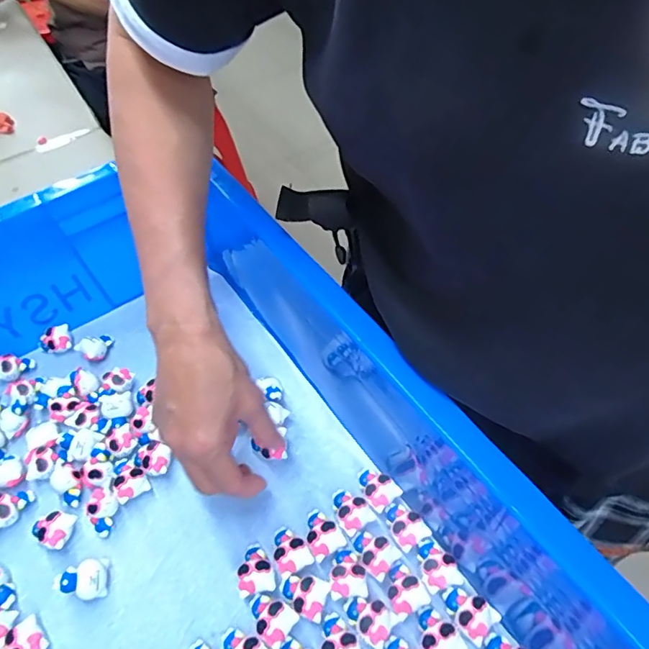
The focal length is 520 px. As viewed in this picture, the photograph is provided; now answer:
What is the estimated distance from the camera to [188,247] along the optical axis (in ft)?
1.118

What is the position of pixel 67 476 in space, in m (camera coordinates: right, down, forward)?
(-0.206, 0.122, 0.416)

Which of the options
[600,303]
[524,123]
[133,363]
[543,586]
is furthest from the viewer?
[133,363]

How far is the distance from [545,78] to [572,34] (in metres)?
0.013

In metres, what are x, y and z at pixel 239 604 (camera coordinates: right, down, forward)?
(-0.059, 0.196, 0.363)

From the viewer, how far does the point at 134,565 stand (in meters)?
0.387

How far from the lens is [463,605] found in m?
0.342

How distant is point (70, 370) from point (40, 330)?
0.055 m

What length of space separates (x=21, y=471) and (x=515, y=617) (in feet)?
1.285

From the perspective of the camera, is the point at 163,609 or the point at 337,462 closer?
the point at 163,609

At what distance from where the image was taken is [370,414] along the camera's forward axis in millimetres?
433

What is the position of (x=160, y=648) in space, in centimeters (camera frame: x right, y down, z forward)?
(-11.1, 22.0, 35.1)

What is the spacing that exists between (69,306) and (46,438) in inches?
5.29

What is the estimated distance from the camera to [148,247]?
348mm

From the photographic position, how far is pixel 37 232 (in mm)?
445

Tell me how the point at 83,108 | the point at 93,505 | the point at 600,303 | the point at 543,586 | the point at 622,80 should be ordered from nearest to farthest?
the point at 622,80
the point at 600,303
the point at 543,586
the point at 93,505
the point at 83,108

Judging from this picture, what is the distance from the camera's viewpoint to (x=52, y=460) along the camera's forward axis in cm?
42.9

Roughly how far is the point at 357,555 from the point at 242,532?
0.298 feet

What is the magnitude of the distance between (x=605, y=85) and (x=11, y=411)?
49.0 centimetres

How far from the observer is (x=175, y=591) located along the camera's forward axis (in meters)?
0.373

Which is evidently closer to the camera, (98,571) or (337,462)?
(98,571)

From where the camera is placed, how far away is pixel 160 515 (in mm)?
409

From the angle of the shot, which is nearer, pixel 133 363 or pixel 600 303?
pixel 600 303
